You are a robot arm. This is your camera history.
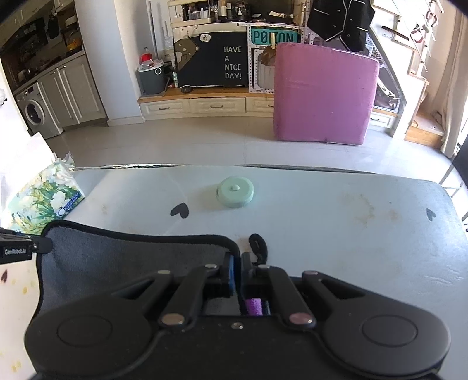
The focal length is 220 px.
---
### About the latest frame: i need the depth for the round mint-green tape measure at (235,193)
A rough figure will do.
approx. 30 cm

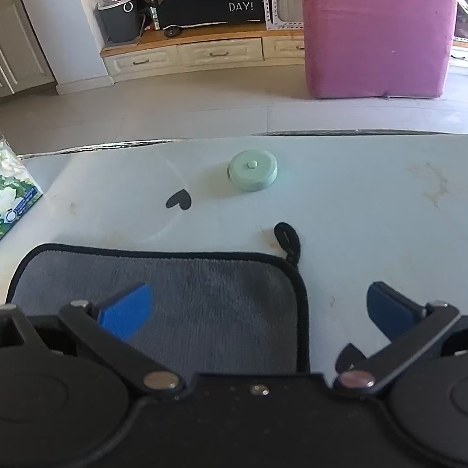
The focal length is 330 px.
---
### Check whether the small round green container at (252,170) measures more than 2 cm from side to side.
yep

